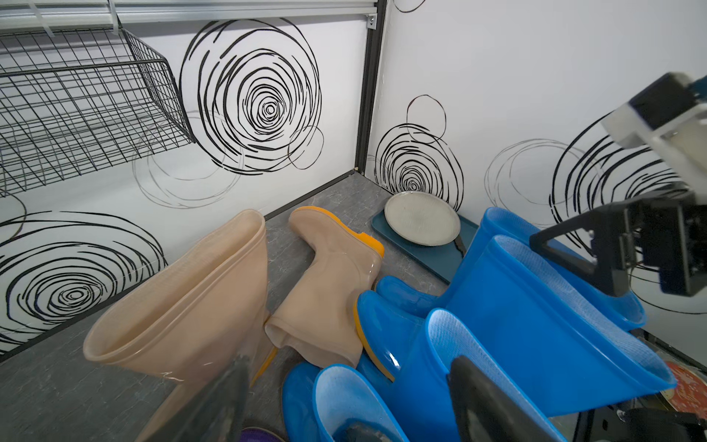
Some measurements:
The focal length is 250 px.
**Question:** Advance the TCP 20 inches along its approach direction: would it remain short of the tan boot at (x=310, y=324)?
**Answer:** No.

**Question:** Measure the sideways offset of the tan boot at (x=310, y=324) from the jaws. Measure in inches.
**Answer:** Left: 2.5 inches.

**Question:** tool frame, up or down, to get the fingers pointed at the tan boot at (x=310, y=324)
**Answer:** Down.

